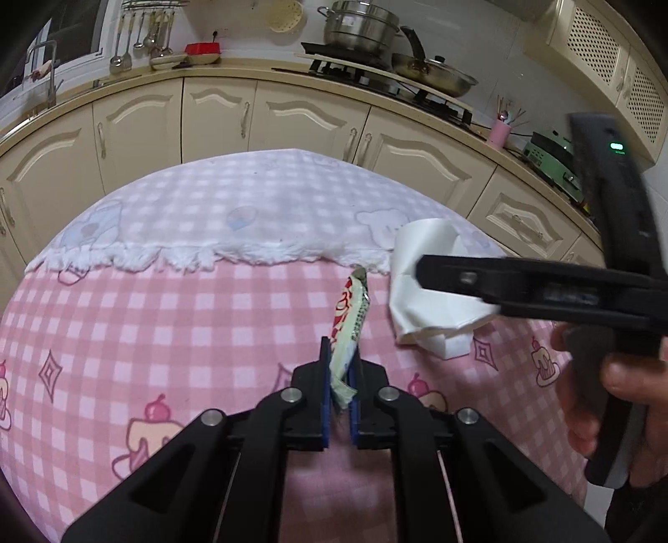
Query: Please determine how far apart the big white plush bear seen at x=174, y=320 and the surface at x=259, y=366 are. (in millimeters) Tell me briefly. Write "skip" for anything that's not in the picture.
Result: skip
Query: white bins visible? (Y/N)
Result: N
Query: the pink checked tablecloth seen at x=188, y=325 vs the surface at x=388, y=86, which is further away
Use a full sentence. Write "skip" for anything that's not in the picture.
Result: Of the pink checked tablecloth seen at x=188, y=325 and the surface at x=388, y=86, the one farther from the camera is the surface at x=388, y=86.
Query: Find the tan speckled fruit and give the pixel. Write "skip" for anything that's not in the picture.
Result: skip
